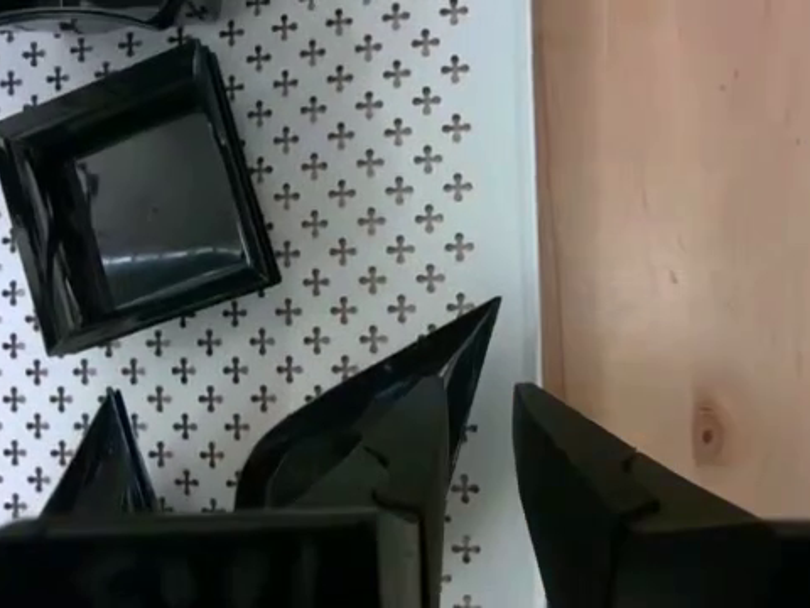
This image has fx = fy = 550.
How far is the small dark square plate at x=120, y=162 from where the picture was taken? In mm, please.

About 148 millimetres

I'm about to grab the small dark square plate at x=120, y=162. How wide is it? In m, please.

About 0.064 metres

